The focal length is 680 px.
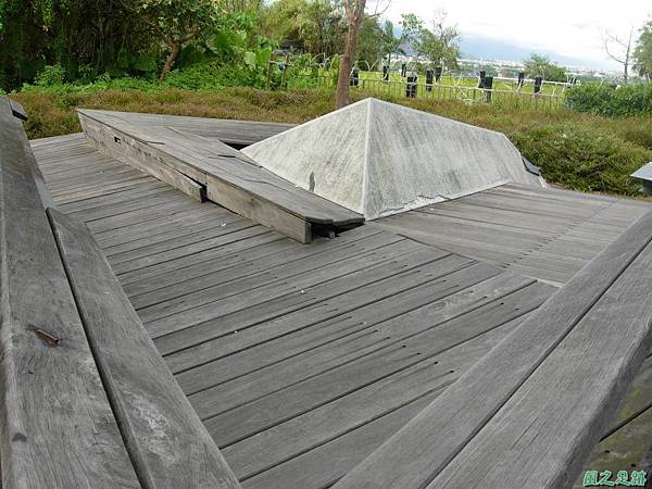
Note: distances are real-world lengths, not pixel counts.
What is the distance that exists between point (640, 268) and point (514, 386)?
2.85ft

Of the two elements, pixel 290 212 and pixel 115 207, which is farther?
pixel 115 207

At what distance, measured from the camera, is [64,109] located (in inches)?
392

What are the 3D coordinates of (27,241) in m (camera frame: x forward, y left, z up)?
(2.10, 0.92, 0.01)

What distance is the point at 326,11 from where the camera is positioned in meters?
32.8

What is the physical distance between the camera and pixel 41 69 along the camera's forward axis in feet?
48.1

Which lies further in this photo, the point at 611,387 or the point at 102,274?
the point at 102,274

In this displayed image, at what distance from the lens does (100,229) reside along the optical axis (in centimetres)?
421

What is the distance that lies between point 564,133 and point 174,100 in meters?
6.70

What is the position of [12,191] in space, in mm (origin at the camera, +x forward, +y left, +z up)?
(2607, 1206, 203)

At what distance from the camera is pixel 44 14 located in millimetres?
13797

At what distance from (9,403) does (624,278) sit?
1749 mm

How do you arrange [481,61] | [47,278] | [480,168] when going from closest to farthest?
[47,278] → [480,168] → [481,61]

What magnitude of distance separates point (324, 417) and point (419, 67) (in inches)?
1206

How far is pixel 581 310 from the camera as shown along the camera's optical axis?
191 centimetres

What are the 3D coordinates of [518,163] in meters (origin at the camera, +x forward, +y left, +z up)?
(6.66, -1.89, 0.79)

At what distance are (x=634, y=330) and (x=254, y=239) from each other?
101 inches

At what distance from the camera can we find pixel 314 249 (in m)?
3.84

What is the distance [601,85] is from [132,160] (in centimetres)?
1577

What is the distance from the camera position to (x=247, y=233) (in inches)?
162

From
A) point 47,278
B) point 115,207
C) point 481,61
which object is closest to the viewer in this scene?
point 47,278

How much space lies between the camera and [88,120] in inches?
259

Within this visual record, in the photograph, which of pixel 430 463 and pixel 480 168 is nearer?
pixel 430 463
